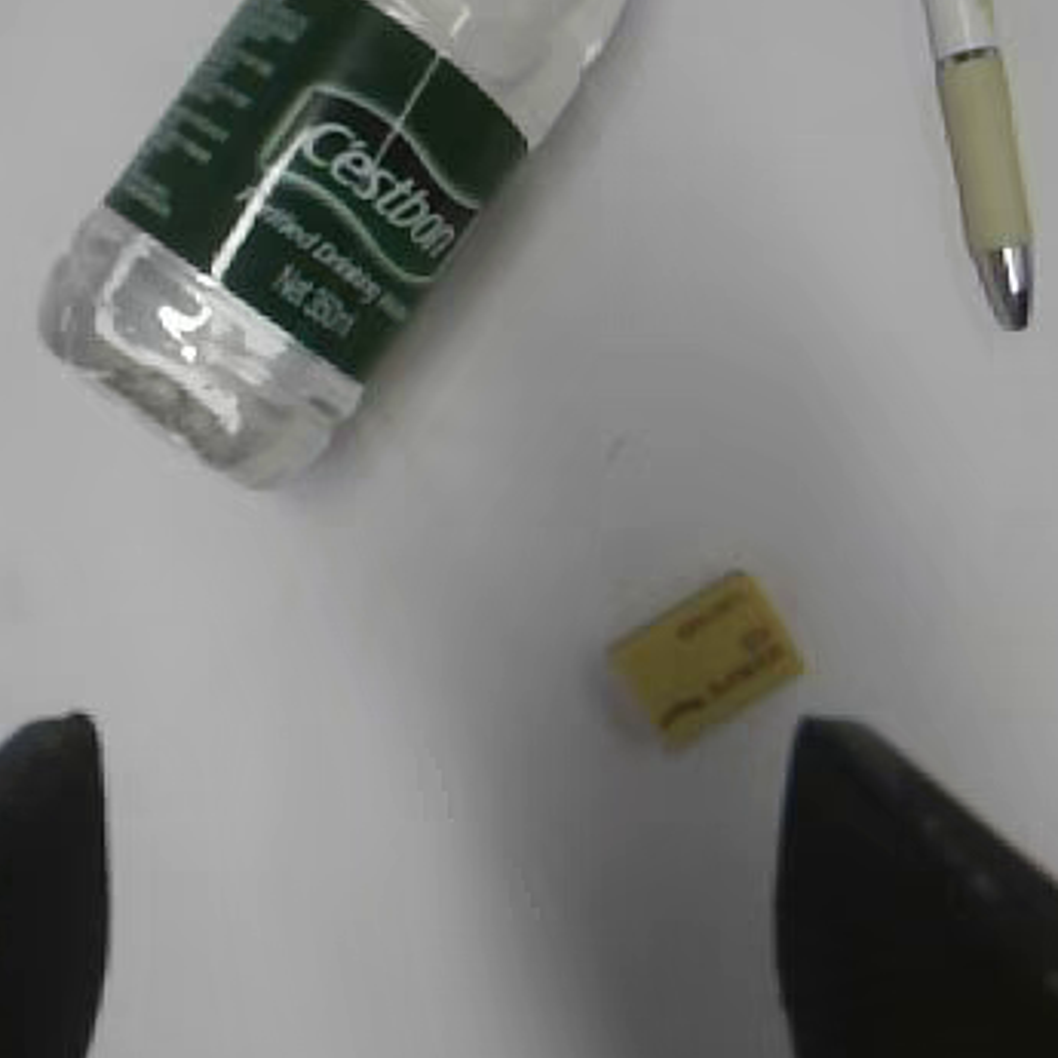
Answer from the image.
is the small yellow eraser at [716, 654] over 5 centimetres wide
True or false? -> false
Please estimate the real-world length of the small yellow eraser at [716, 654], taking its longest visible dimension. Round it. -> about 3 centimetres
